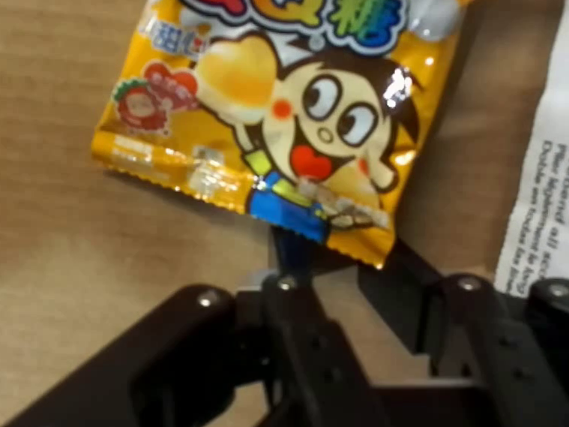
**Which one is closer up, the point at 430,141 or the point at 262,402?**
the point at 262,402

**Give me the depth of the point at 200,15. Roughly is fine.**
144 mm

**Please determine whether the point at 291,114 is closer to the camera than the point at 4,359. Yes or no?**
yes

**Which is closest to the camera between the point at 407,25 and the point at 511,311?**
the point at 511,311

